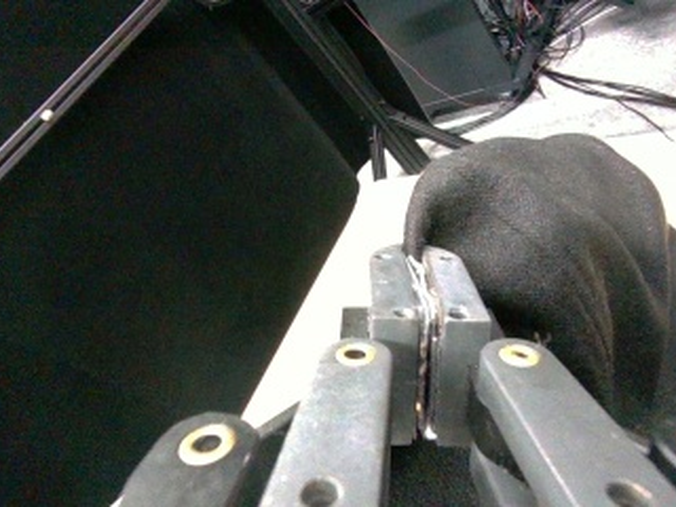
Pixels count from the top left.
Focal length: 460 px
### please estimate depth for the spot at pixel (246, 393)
About 148.8 centimeters.

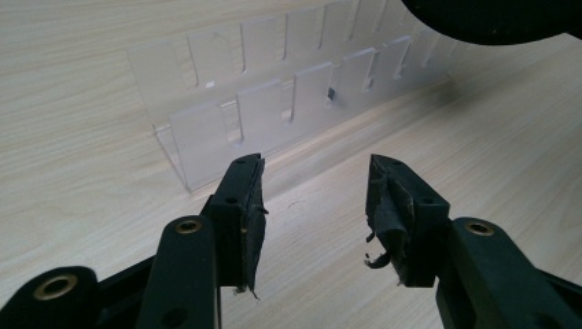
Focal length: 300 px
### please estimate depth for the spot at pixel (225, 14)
About 35.6 centimeters.

